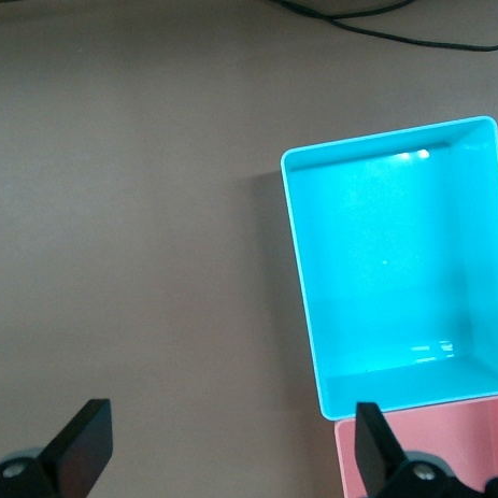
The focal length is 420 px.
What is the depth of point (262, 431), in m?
0.591
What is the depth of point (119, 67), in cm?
54.1
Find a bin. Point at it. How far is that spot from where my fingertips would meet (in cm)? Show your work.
Where the fingertips would meet: at (237, 411), depth ~ 16.4 cm
Bin: at (397, 258), depth ~ 56.5 cm
Ahead = object depth - fingertip depth = 56.5 - 16.4 = 40.1 cm
Right of the fingertips ~ 19.1 cm
Down from the fingertips ~ -6.1 cm
Distance = sqrt(ahead**2 + right**2 + down**2) = sqrt(40.1**2 + 19.1**2 + (-6.1)**2) = 44.8 cm
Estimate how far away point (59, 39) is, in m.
0.539
